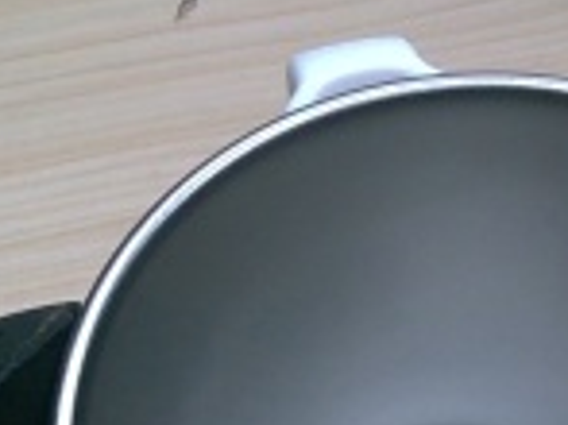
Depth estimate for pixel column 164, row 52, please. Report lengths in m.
0.284 m.
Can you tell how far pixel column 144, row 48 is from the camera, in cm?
28.7 cm.
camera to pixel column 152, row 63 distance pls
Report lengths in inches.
11.0 in.
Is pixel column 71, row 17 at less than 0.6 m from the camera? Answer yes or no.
Yes.
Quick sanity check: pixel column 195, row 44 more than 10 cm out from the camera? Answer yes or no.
Yes.
